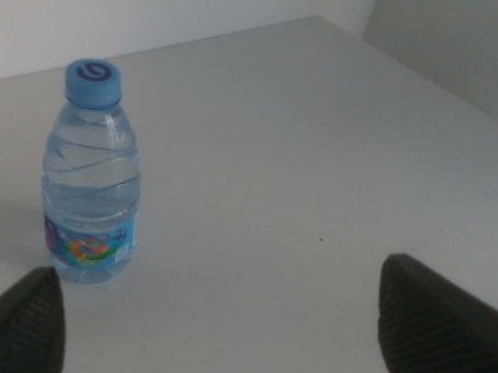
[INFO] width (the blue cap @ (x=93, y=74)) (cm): 3
